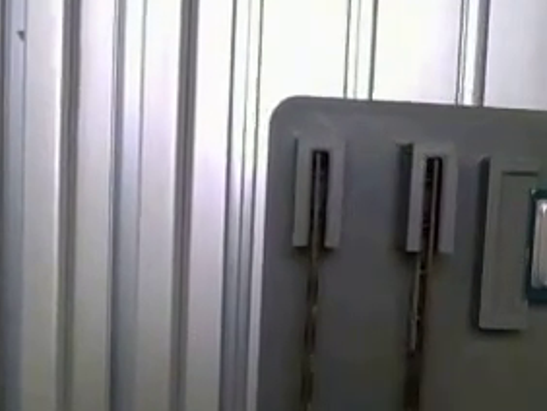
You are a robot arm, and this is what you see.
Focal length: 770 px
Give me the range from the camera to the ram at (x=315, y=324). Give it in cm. 26 cm
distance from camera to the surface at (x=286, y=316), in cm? 26 cm
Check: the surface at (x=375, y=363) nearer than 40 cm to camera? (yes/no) Yes
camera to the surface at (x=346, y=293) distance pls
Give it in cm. 26 cm
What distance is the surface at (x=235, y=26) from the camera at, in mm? 267 mm
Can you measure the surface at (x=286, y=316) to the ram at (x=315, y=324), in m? 0.01 m
